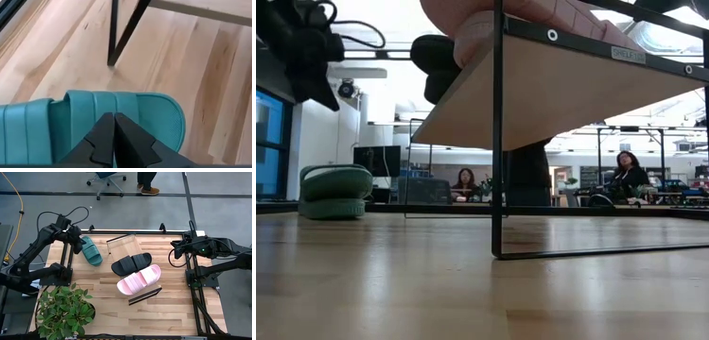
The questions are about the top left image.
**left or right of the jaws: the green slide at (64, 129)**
left

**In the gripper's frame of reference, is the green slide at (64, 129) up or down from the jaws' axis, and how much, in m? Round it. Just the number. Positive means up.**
-0.07

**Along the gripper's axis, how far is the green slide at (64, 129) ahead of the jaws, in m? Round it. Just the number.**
0.10

